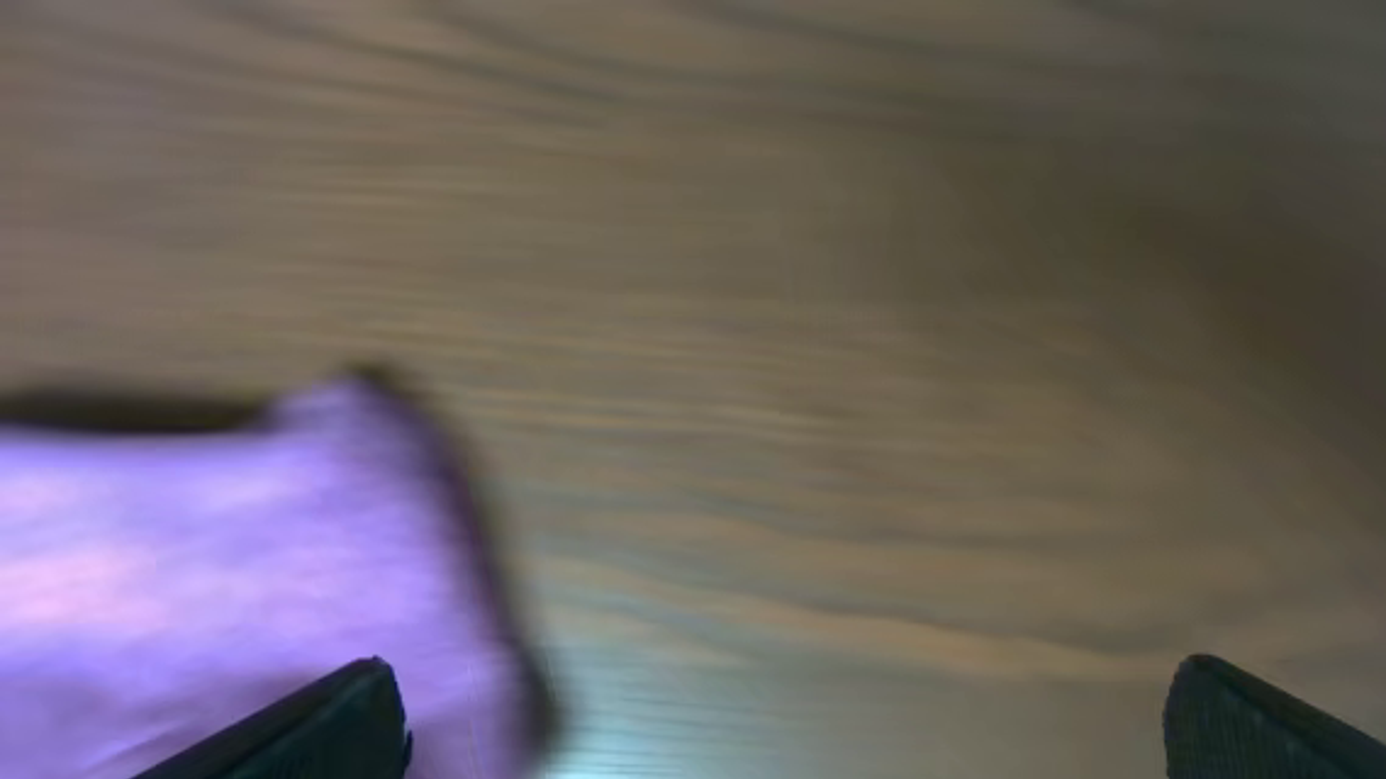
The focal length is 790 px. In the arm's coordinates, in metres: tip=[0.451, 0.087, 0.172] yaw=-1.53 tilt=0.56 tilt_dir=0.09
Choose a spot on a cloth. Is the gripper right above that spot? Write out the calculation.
Cloth: pixel (239, 558)
Where the gripper would land: (792, 605)
Error right in the image ≈ -0.200 m
Error up in the image ≈ 0.015 m
Image right, in the arm's axes = (cos(yaw), sin(yaw)) = (cos(-1.53), sin(-1.53)) = (0.041, -0.999)
Image up, in the arm's axes = (-sin(yaw), cos(yaw)) = (0.999, 0.041)
Move = error right × image right + error up × image up = -0.200 × (0.041, -0.999) + 0.015 × (0.999, 0.041) = (0.007, 0.200) m
Goal = tip + move = (0.451, 0.087) + (0.007, 0.200) = (0.458, 0.287) m
Distance to move = √(0.007² + 0.200²) = 0.200 m
Lined up (within 0.02 m)? 0.200 ≥ 0.02, so no
